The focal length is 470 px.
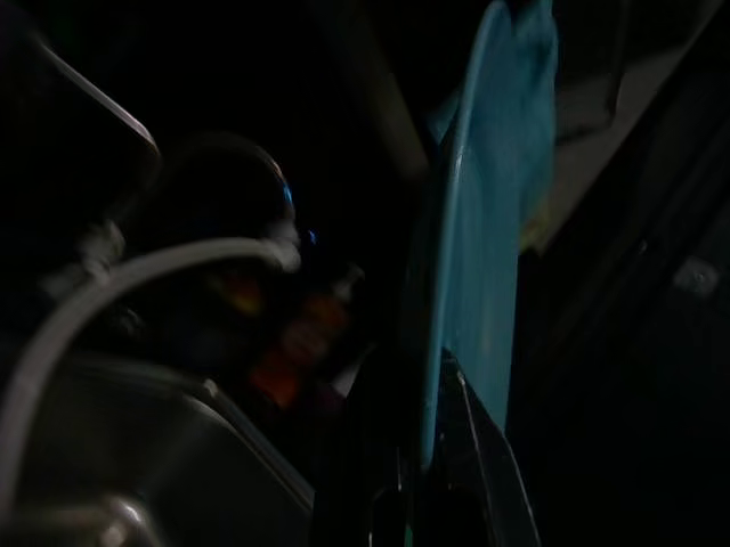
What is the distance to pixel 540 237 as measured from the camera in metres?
0.864

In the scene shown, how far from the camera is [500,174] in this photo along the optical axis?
0.194 meters

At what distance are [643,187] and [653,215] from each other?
0.065 meters

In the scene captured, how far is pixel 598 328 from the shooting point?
86.6 centimetres

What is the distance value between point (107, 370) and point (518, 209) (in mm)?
497

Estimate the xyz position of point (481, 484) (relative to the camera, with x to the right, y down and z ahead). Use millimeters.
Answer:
(16, 30, 65)

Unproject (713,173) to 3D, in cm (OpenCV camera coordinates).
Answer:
(68.5, -19.9, 91.2)

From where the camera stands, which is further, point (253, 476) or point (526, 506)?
point (253, 476)

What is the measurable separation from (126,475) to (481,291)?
59.1cm

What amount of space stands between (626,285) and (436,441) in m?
0.941

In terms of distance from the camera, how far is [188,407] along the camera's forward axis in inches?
24.40

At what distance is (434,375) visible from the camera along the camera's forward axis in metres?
0.078

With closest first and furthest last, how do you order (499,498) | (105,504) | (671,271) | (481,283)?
(499,498), (481,283), (105,504), (671,271)

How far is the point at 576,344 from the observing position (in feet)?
2.840

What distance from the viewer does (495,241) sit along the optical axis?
0.677 ft

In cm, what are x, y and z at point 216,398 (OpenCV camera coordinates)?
(-21.7, 17.8, 65.8)

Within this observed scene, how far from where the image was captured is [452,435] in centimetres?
7.2

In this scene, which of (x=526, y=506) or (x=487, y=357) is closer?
(x=526, y=506)

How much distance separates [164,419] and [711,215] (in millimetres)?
1017

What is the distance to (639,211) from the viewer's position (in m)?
0.929

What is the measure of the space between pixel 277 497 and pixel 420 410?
0.585 metres

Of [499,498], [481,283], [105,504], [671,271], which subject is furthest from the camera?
[671,271]

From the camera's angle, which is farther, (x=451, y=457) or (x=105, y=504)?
(x=105, y=504)
